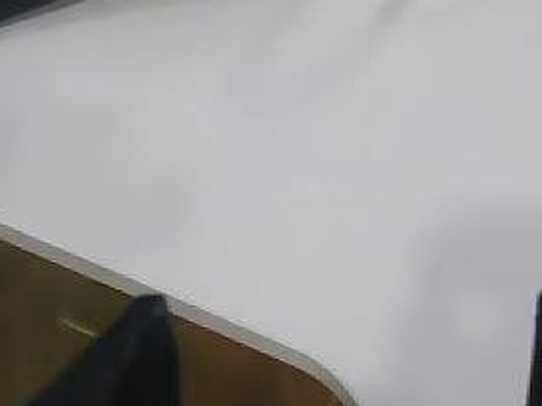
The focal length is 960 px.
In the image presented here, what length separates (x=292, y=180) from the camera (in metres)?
0.44

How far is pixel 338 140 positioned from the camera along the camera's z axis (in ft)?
1.48

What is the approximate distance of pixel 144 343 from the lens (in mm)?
104

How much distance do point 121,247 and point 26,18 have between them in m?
0.14

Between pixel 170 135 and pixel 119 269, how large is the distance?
0.237 ft

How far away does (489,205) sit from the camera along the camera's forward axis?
1.412 feet

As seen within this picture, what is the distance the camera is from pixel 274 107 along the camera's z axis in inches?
18.16

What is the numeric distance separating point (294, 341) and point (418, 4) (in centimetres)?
20.1

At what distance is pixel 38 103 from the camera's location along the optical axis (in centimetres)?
46.3

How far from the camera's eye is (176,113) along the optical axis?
0.46 meters

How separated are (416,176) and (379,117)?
1.48 inches

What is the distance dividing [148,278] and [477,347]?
0.14 m

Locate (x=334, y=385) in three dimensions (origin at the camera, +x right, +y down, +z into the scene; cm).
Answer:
(2.5, 7.3, 39.1)

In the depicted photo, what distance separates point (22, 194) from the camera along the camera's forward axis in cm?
43.6

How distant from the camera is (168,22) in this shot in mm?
490

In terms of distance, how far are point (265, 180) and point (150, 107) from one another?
6.8 centimetres

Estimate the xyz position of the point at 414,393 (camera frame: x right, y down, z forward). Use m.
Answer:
(0.057, 0.075, 0.384)

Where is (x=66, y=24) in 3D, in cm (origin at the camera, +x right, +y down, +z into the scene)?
(-10.1, -8.9, 49.0)
